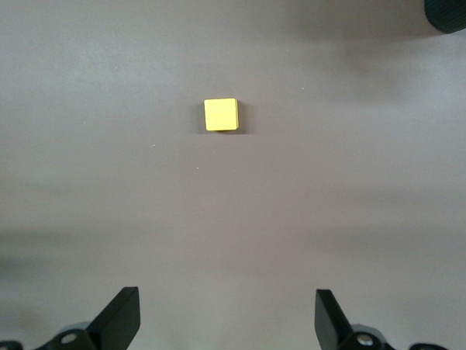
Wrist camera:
How do I reposition the tool tip sideways and up or down so it's aimed at the yellow block in cm? Round it.
left 3 cm and up 14 cm

What is the depth gap between the gripper fingertips and the yellow block, along the approach direction only in cm? Round it.
about 33 cm

